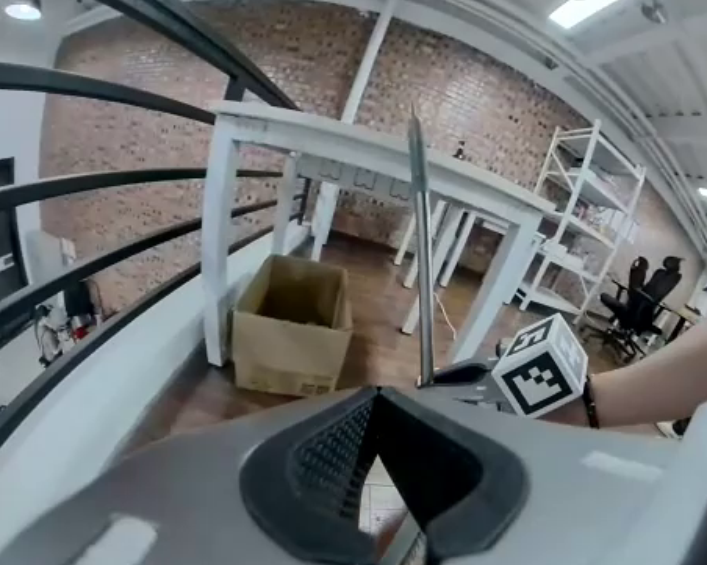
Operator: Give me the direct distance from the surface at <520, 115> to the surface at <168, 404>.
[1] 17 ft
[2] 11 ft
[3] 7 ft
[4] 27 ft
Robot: 2
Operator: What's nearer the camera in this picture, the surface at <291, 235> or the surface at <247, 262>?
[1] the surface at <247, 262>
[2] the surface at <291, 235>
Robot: 1
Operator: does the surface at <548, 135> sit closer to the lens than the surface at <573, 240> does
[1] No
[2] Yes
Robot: 2
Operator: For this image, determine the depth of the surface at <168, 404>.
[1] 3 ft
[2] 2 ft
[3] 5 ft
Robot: 2
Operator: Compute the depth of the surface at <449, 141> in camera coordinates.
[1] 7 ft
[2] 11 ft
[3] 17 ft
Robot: 1
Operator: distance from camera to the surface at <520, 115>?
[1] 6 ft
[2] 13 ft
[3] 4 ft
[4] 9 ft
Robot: 1
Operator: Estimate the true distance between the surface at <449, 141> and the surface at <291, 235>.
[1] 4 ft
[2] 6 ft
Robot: 2
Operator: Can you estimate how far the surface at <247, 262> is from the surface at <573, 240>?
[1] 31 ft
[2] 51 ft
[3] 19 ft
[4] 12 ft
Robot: 4
